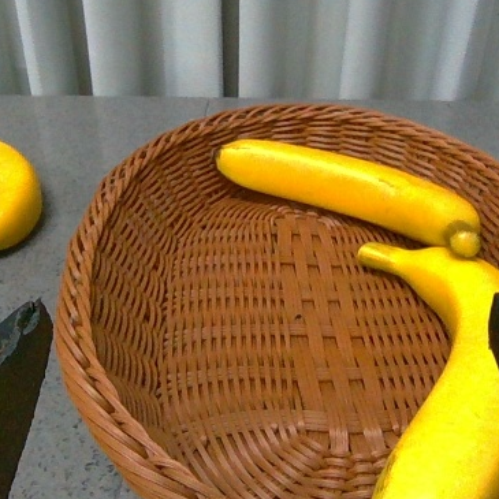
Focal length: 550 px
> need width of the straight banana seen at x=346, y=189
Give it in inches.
Probably around 1.5 inches.
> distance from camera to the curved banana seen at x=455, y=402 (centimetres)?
Estimated at 21.6 centimetres.
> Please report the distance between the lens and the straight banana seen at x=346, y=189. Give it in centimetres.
Somewhere near 36.7 centimetres.
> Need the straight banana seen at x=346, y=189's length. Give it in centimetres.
I make the straight banana seen at x=346, y=189 about 17.7 centimetres.
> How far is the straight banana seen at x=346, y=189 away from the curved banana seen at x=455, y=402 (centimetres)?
roughly 17.4 centimetres
